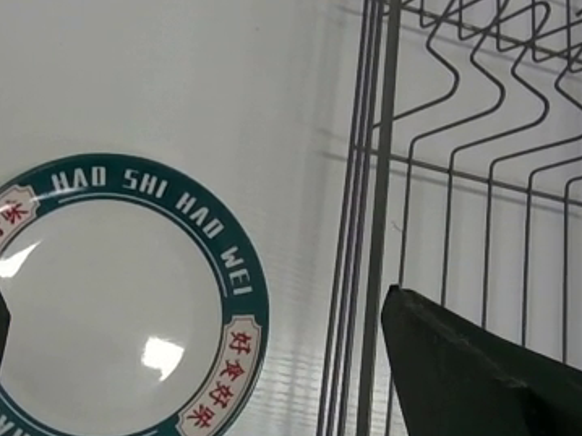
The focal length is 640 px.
Relative to the camera, the rack at [529, 114] sits at a depth of 460 mm.
Aligning the TCP with the rack at [529, 114] requires a shift to the right.
